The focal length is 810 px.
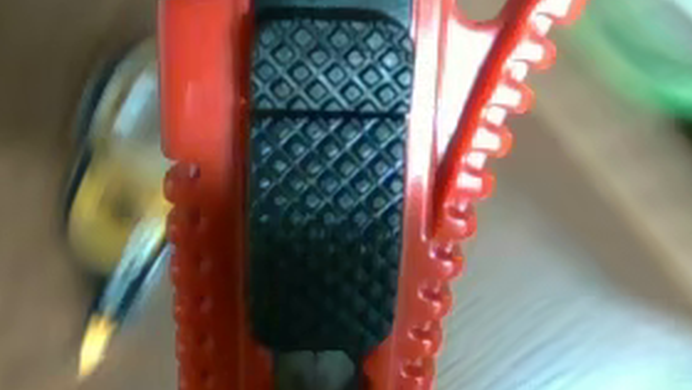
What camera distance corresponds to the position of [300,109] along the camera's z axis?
0.07 meters

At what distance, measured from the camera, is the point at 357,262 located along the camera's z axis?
0.248ft

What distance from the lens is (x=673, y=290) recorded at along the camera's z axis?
24.2cm

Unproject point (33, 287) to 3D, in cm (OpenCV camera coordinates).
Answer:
(-9.7, 2.9, 24.0)

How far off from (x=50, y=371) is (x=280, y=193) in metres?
0.20

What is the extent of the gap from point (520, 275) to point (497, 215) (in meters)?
0.02

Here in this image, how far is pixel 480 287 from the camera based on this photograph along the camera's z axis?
0.24 metres

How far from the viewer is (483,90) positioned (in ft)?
0.24

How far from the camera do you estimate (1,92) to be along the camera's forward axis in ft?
0.79

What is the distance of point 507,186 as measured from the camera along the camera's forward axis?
24.1 cm

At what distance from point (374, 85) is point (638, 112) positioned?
190mm

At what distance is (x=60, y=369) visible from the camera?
0.24 m

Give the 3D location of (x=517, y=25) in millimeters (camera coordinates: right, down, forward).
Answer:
(15, -15, 74)

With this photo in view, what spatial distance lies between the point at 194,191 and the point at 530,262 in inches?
7.14

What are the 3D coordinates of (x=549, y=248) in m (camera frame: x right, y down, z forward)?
(0.060, 0.016, 0.242)

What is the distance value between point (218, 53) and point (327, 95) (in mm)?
10

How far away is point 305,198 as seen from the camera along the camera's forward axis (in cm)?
7.4

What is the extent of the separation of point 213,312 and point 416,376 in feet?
0.07
